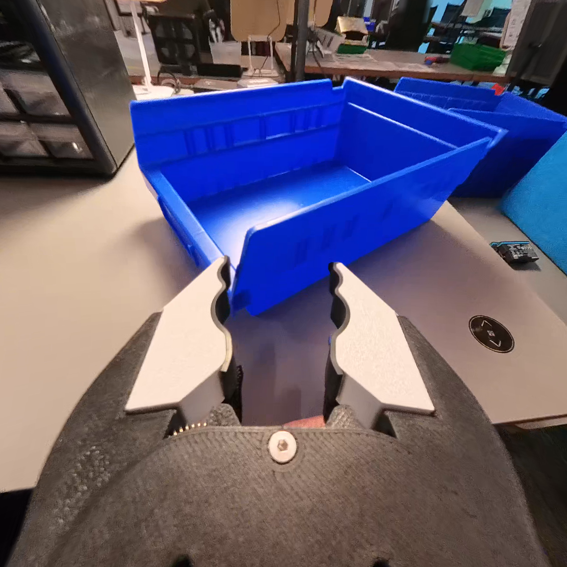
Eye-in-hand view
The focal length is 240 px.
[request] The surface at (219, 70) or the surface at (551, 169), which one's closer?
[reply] surface at (551, 169)
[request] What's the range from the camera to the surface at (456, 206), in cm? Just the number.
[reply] 54.7
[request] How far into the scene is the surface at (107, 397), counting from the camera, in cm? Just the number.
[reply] 6.2
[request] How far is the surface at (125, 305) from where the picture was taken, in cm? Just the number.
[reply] 20.0
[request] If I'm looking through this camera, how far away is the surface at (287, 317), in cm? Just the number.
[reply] 20.2
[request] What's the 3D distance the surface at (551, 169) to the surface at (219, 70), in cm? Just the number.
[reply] 168.6
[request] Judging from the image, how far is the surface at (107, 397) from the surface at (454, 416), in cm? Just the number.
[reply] 9.0
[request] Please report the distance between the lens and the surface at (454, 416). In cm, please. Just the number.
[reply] 6.1
